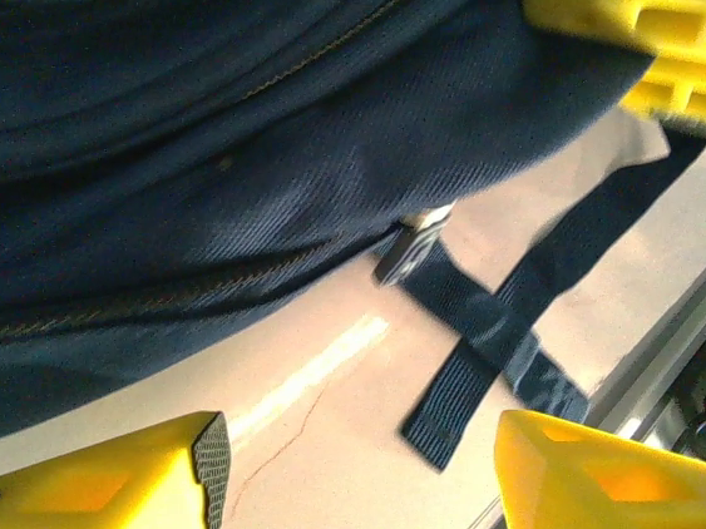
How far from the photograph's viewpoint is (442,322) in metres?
0.186

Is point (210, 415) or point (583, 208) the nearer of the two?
point (210, 415)

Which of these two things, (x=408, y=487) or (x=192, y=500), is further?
(x=408, y=487)

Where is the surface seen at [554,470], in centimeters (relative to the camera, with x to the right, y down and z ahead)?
(2.8, 2.9, 6.9)

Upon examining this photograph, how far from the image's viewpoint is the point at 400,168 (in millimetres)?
102

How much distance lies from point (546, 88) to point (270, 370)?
11.0 cm

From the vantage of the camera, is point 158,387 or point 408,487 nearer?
point 158,387

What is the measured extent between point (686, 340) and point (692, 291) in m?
0.028

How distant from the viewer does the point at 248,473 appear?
0.152 metres

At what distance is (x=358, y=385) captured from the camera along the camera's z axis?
0.556 ft

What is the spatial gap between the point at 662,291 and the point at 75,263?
0.891 ft

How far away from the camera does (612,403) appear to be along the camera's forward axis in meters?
0.238

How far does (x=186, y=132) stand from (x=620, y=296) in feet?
0.726

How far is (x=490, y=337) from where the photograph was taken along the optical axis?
19.7cm

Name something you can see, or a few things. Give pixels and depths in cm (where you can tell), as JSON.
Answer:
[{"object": "strap", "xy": [490, 342], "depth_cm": 19.8}, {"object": "small metal buckle", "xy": [409, 245]}]

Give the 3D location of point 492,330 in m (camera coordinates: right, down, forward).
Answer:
(0.056, 0.026, 0.198)

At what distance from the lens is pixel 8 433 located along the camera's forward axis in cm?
11.3

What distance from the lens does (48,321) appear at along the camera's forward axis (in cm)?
10.1
